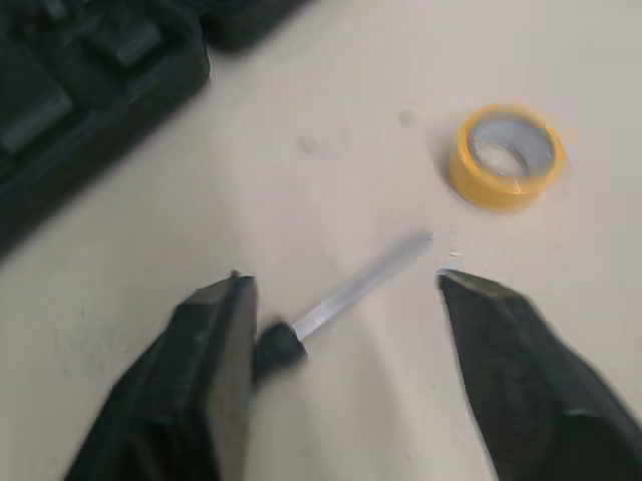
Out of the screwdriver and the tape roll, closest to the camera is the screwdriver.
Side to side, the width of the tape roll is about 0.047 m.
The actual distance between the screwdriver @ (279, 350) and the tape roll @ (509, 129) is close to 0.136 m.
